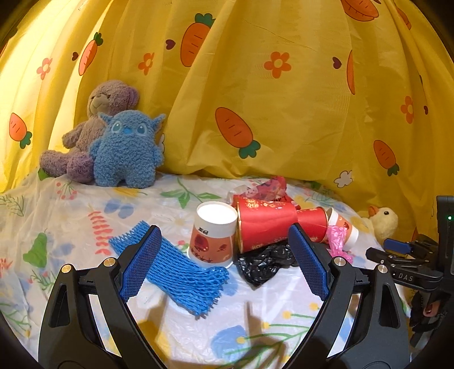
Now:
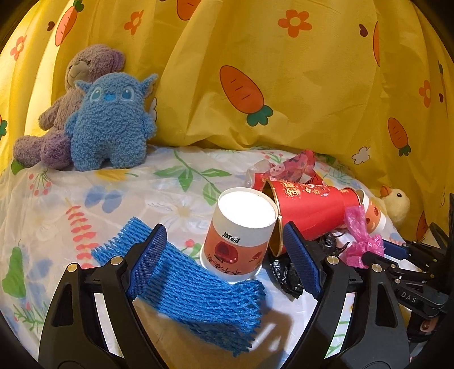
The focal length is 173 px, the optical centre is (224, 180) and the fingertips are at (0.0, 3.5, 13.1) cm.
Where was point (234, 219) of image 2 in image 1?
[205, 219]
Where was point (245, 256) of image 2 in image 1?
[214, 246]
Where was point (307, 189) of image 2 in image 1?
[265, 204]
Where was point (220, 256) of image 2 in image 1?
[198, 246]
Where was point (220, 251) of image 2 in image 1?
[197, 242]
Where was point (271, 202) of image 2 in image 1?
[235, 211]
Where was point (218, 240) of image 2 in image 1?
[196, 234]
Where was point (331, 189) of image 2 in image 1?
[287, 204]
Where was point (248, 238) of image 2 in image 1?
[214, 231]
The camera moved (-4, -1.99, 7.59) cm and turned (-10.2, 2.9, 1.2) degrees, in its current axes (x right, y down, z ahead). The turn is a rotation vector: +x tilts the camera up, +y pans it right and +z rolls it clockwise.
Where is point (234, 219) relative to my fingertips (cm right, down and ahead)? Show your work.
In image 1: (205, 219)
Lens distortion: small
With the camera's turn undone = (205, 219) rotated by (10.2, -2.9, -1.2) degrees = (197, 188)
Disparity in x = 197 - 234 = -37 px
Pixels from centre = 197 - 224 = -27 px
Depth = (focal length * move right - pixels from centre * move ahead) / disparity = (173 * (-4) - (-27) * 7.59) / (-37) = (-692 - (-204.93)) / (-37) = -487.07 / (-37) = 13.2 cm
Right of the camera = (x - centre x) * depth / focal length = (234 - 224) * 13.2 / 173 = 0.8 cm
Down from the camera = (y - centre y) * depth / focal length = (219 - 180) * 13.2 / 173 = 3.0 cm
Offset = (right, down, depth) - fingertips = (0.8, 3.0, 13.2) - (0.0, 3.5, 13.1) = (0.8, -0.5, 0.1) cm
Would the fingertips close on that exact spot? yes
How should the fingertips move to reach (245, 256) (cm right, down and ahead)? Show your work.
In image 1: (214, 246)
Lens distortion: small
With the camera's turn undone = (214, 246) rotated by (10.2, -2.9, -1.2) degrees = (207, 213)
Disparity in y = 213 - 256 = -43 px
Pixels from centre = 213 - 180 = 33 px
Depth = (focal length * move down - pixels from centre * move ahead) / disparity = (173 * (-1.99) - 33 * 7.59) / (-43) = (-344.27 - 250.47) / (-43) = -594.74 / (-43) = 13.8 cm
Right of the camera: about 1.8 cm
Down from the camera: about 6.5 cm
Offset = (right, down, depth) - fingertips = (1.8, 6.5, 13.8) - (0.0, 3.5, 13.1) = (1.8, 3.0, 0.7) cm
Would the fingertips close on that exact spot? no
